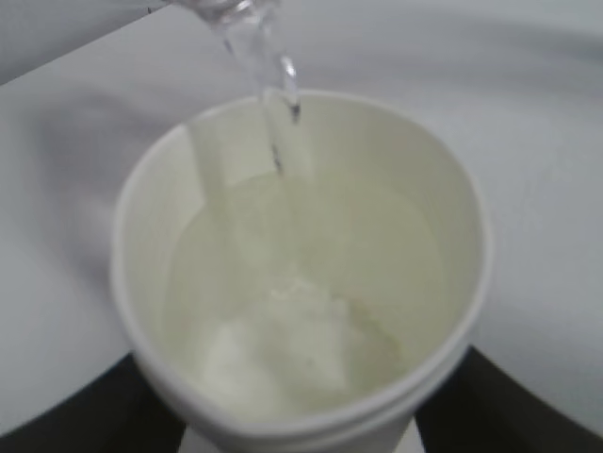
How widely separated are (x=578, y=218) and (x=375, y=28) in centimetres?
25.2

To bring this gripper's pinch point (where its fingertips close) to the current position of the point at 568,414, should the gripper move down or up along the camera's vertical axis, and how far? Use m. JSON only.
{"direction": "down", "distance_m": 0.036}

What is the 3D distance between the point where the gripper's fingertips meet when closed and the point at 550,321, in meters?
0.11

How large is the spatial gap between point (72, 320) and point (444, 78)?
27.9 cm

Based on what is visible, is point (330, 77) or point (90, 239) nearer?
point (90, 239)

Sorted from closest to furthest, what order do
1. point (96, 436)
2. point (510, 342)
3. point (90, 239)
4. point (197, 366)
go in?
1. point (96, 436)
2. point (197, 366)
3. point (510, 342)
4. point (90, 239)

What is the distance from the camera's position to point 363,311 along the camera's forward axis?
0.14 meters

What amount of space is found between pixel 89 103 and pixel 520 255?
0.938 ft

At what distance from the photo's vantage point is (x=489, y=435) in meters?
0.08

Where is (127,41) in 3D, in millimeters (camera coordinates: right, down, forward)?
(-149, -146, 401)

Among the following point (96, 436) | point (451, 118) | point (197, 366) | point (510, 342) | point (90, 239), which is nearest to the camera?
point (96, 436)

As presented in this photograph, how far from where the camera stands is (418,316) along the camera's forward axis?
118mm

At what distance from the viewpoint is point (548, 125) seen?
11.24 inches

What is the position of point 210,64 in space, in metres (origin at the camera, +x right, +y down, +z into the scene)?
(-0.071, -0.115, 0.365)

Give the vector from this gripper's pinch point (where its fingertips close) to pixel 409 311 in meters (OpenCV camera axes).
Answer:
(0.027, -0.005, 0.003)

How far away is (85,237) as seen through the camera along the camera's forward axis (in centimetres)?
22.8

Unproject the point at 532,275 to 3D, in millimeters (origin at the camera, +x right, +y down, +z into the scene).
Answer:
(98, 27, 199)

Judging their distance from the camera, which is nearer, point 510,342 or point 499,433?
point 499,433

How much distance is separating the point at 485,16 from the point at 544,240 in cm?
27.9

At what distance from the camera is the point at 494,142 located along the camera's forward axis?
272 mm

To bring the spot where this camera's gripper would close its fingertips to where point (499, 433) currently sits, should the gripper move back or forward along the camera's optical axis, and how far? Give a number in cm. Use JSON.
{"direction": "back", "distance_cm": 4.8}

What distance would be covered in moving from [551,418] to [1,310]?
208mm

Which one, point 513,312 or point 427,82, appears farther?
point 427,82

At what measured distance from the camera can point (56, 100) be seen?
328mm

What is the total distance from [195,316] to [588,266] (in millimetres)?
172

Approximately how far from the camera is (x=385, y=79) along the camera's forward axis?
0.33m

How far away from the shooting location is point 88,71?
0.36 m
